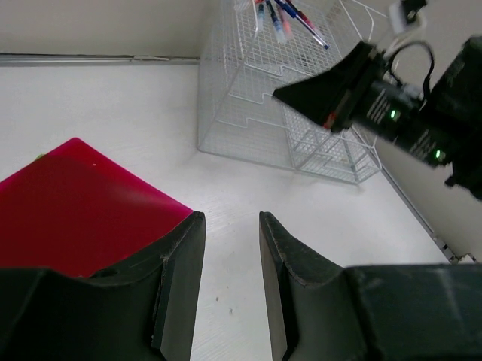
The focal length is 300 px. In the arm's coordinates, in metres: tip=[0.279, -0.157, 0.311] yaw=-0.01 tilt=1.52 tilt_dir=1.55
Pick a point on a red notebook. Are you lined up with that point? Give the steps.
Red notebook: at (76, 213)
Where the gripper would land if lowered vertically: (147, 325)
Error right in the picture ≈ -0.121 m
Error up in the picture ≈ 0.131 m
Picture right, in the arm's axes = (cos(yaw), sin(yaw)) = (cos(-0.01), sin(-0.01)) = (1.000, -0.010)
Picture up, in the arm's axes = (-sin(yaw), cos(yaw)) = (0.010, 1.000)
Move = error right * picture right + error up * picture up = -0.121 * (1.000, -0.010) + 0.131 * (0.010, 1.000) = (-0.120, 0.132) m
Target = tip + move = (0.279, -0.157) + (-0.120, 0.132) = (0.159, -0.025) m
Distance to move = sqrt((-0.120)^2 + 0.132^2) = 0.178 m
Lined up (within 0.02 m)? 0.178 >= 0.02, so no
